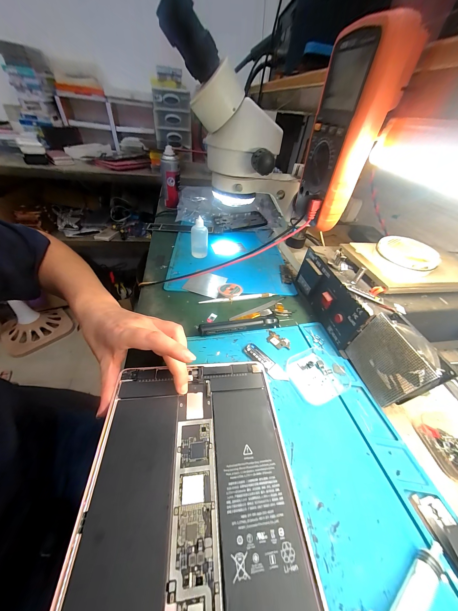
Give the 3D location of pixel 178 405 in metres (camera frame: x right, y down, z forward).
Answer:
(-0.055, 0.109, 0.220)

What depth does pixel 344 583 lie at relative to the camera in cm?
14.7

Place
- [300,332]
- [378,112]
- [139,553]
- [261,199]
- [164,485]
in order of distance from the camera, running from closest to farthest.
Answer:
1. [139,553]
2. [164,485]
3. [378,112]
4. [300,332]
5. [261,199]

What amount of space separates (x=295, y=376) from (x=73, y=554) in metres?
0.243

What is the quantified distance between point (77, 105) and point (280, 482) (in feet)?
4.694

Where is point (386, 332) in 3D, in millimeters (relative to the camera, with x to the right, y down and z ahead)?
(179, 31, 230)

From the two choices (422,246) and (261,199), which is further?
(261,199)

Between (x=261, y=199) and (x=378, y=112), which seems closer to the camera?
(x=378, y=112)

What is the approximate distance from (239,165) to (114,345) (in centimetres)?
32.3

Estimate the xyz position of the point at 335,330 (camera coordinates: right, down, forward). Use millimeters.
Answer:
(156, 37, 297)

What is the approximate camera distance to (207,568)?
143 mm

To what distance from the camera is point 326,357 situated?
0.935 ft

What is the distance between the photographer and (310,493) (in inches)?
7.14

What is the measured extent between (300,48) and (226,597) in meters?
0.795

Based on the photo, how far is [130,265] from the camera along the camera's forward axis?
1.409m

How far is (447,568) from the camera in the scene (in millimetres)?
153

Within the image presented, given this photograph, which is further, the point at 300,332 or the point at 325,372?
the point at 300,332

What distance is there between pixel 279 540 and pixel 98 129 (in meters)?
1.421

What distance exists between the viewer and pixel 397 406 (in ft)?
0.819

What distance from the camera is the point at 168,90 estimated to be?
0.820 meters

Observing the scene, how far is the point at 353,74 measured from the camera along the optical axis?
0.884ft

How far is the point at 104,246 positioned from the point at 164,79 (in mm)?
900

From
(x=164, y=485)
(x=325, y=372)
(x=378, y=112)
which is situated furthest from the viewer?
(x=325, y=372)
